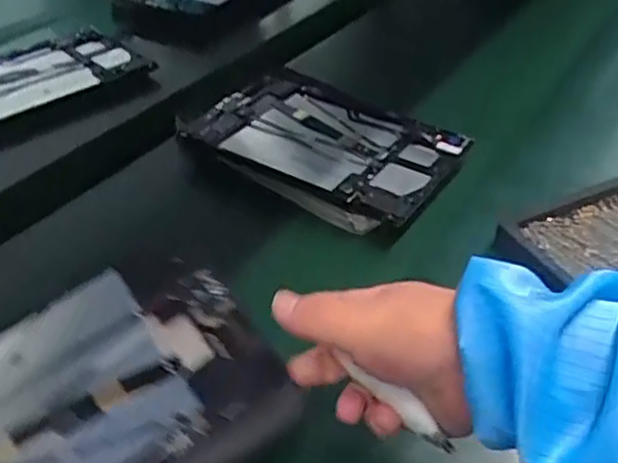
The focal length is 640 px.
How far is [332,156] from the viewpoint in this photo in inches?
23.02

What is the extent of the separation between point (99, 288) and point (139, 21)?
0.577 metres

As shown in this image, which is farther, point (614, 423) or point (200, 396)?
point (200, 396)

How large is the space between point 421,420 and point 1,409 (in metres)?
0.226

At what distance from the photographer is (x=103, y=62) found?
767mm

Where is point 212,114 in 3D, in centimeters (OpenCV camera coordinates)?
(-9.4, -11.4, 63.0)

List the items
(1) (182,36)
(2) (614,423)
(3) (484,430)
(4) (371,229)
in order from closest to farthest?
(2) (614,423) < (3) (484,430) < (4) (371,229) < (1) (182,36)

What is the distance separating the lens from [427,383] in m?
0.292

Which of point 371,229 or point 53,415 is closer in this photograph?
point 53,415

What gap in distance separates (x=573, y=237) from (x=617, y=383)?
262 millimetres

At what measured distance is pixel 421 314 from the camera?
0.292 m

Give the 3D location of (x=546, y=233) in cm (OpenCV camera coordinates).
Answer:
(18.4, 0.1, 49.7)

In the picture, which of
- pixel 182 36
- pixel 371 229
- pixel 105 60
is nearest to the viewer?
pixel 371 229

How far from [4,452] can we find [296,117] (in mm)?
405

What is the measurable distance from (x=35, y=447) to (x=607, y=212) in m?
0.437

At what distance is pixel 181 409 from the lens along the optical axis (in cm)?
32.8

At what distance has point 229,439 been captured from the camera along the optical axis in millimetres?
316

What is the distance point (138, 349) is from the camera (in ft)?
1.178

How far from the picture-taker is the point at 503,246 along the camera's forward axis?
0.513m

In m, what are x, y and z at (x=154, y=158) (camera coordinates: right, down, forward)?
(-0.148, -0.070, 0.622)

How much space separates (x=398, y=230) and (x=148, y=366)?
0.241 meters

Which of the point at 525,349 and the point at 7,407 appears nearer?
the point at 525,349

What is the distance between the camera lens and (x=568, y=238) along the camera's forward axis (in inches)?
19.38
